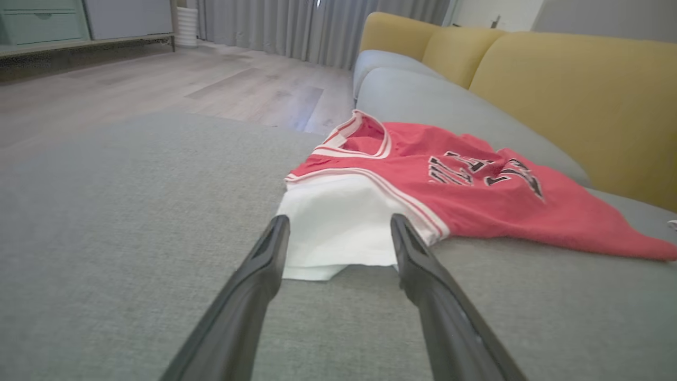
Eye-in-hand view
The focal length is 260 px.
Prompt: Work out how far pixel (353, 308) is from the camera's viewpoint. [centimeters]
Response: Looks like 15.6 centimeters.

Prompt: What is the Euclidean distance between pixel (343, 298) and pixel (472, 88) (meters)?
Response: Roughly 1.641 meters in a straight line.

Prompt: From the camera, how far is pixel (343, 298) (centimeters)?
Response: That's 16.0 centimeters.

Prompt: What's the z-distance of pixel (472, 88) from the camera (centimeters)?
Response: That's 143.9 centimeters.

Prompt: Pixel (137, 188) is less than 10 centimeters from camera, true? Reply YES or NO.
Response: NO

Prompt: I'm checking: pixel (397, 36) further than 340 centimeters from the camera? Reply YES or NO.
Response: NO

